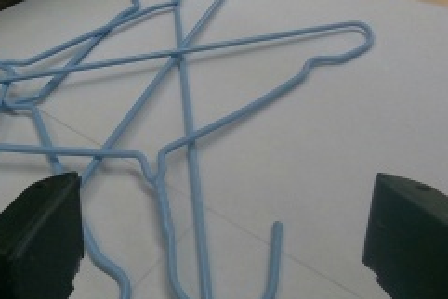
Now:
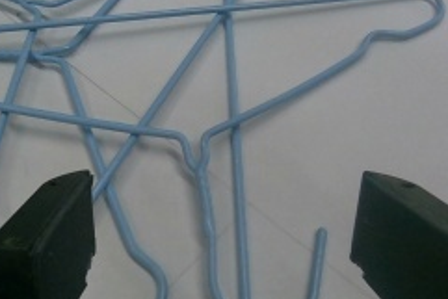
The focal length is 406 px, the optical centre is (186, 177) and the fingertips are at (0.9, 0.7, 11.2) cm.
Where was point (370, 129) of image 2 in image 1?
[318, 136]
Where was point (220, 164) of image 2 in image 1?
[178, 177]
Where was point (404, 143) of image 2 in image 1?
[351, 146]
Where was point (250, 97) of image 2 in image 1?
[204, 119]
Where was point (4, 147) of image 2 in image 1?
out of view
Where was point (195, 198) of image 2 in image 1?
[156, 208]
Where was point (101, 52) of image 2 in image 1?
[68, 99]
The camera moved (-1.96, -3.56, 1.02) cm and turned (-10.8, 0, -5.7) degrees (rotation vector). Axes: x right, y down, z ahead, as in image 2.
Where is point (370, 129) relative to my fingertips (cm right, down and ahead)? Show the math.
Match in image 1: (318, 136)
Lens distortion: small
With the camera's turn undone = (318, 136) rotated by (10.8, 0, 5.7) degrees = (330, 70)
Shift in y = 70 − 129 = -59 px
Pixels from centre = 70 − 177 = -107 px
Depth = (focal length × move down − pixels from centre × move ahead) / shift = (406 × (-3.56) − (-107) × 1.02) / (-59) = (-1445.36 − (-109.14)) / (-59) = -1336.22 / (-59) = 22.6 cm
Right of the camera = (x − centre x) × depth / focal length = (370 − 186) × 22.6 / 406 = 10.2 cm
Down from the camera = (y − centre y) × depth / focal length = (129 − 177) × 22.6 / 406 = -2.7 cm
From the fingertips = (right, down, depth) − fingertips = (10.2, -2.7, 22.6) − (0.9, 0.7, 11.2) = (9.3, -3.4, 11.4) cm
Would closing now pinch that exact spot? no
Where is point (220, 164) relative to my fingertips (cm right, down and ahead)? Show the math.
Match in image 1: (178, 177)
Lens distortion: small
With the camera's turn undone = (178, 177) rotated by (10.8, 0, 5.7) degrees = (182, 99)
Shift in y = 99 − 164 = -65 px
Pixels from centre = 99 − 177 = -78 px
Depth = (focal length × move down − pixels from centre × move ahead) / shift = (406 × (-3.56) − (-78) × 1.02) / (-65) = (-1445.36 − (-79.56)) / (-65) = -1365.8 / (-65) = 21.0 cm
Right of the camera = (x − centre x) × depth / focal length = (220 − 186) × 21.0 / 406 = 1.8 cm
Down from the camera = (y − centre y) × depth / focal length = (164 − 177) × 21.0 / 406 = -0.7 cm
From the fingertips = (right, down, depth) − fingertips = (1.8, -0.7, 21.0) − (0.9, 0.7, 11.2) = (0.9, -1.4, 9.8) cm
Would closing now pinch that exact spot? no
